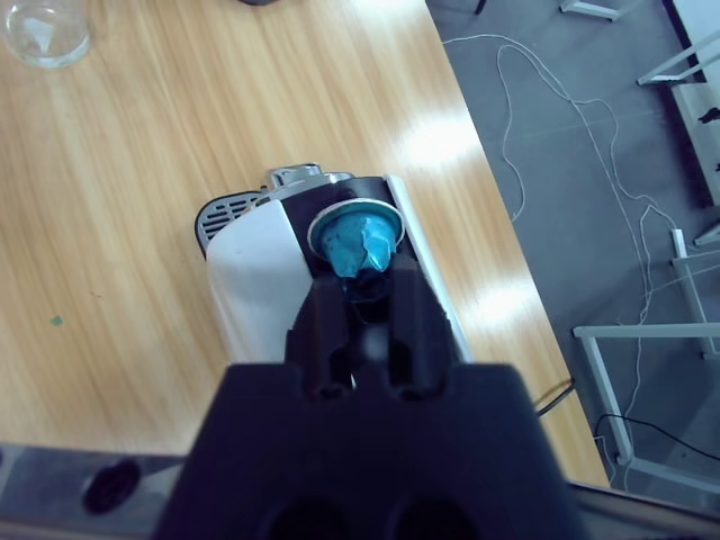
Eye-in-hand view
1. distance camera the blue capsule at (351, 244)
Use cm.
11.0
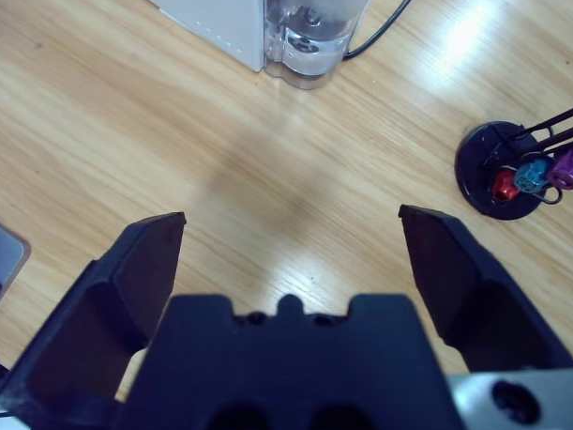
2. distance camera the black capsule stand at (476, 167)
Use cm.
30.3
